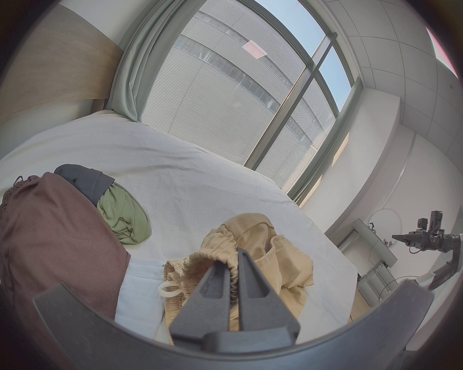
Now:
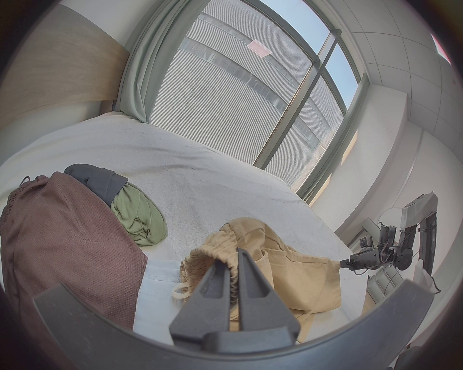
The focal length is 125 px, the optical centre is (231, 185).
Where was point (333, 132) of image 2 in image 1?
[325, 134]
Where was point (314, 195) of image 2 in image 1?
[305, 196]
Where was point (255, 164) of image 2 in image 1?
[246, 165]
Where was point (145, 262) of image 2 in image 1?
[128, 260]
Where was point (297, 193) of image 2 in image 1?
[288, 194]
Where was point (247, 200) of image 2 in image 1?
[234, 200]
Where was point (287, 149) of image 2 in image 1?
[278, 150]
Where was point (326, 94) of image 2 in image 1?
[319, 96]
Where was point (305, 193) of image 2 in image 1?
[296, 194]
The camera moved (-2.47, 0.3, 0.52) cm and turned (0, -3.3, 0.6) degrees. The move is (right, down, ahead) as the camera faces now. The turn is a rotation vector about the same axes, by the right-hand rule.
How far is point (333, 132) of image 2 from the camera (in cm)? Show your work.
In image 1: (325, 134)
Lens distortion: too large to triangulate
Depth ~ 165.3 cm
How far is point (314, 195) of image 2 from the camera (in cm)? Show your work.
In image 1: (305, 196)
Lens distortion: too large to triangulate
Depth ~ 188.7 cm
